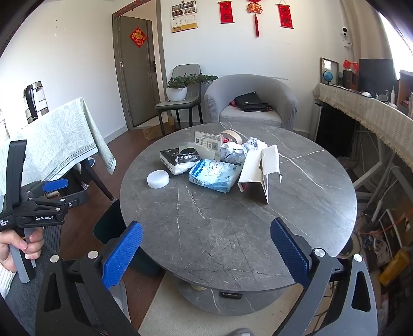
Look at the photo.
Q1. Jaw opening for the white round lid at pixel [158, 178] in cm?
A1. 4.0

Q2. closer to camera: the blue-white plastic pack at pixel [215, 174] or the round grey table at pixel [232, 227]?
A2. round grey table

